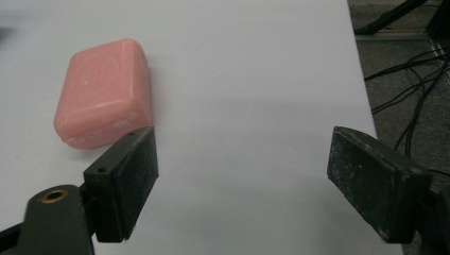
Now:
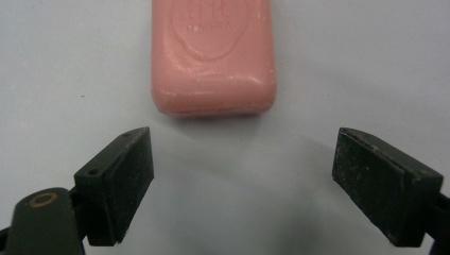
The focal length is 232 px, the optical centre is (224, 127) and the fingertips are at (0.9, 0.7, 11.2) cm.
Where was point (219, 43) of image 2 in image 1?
[99, 87]
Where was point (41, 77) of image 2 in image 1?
out of view
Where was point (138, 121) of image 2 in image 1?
[56, 163]
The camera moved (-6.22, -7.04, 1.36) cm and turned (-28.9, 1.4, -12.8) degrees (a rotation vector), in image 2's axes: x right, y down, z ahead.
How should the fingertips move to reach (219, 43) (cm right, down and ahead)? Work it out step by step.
In image 1: (99, 87)
Lens distortion: small
Without the rotation = (99, 87) rotated by (28.9, -1.4, 12.8) degrees = (83, -101)
Disparity in y = -101 - 43 = -144 px
Pixels from centre = -101 - 127 = -228 px
Depth = (focal length * move down - pixels from centre * move ahead) / disparity = (232 * (-7.04) - (-228) * 1.36) / (-144) = (-1633.28 - (-310.08)) / (-144) = -1323.2 / (-144) = 9.2 cm
Right of the camera = (x - centre x) * depth / focal length = (219 - 224) * 9.2 / 232 = -0.2 cm
Down from the camera = (y - centre y) * depth / focal length = (43 - 127) * 9.2 / 232 = -3.3 cm
From the fingertips = (right, down, depth) - fingertips = (-0.2, -3.3, 9.2) - (0.9, 0.7, 11.2) = (-1.1, -4.0, -2.0) cm
Is that point where the fingertips would close? no
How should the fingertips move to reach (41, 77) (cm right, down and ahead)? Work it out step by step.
In image 1: out of view, so can't triangulate
Depth ≈ 12.6 cm
Right of the camera ≈ -10.1 cm
Down from the camera ≈ -2.8 cm
From the fingertips = (right, down, depth) - fingertips = (-10.1, -2.8, 12.6) - (0.9, 0.7, 11.2) = (-11.0, -3.5, 1.4) cm
Is that point where the fingertips would close? no
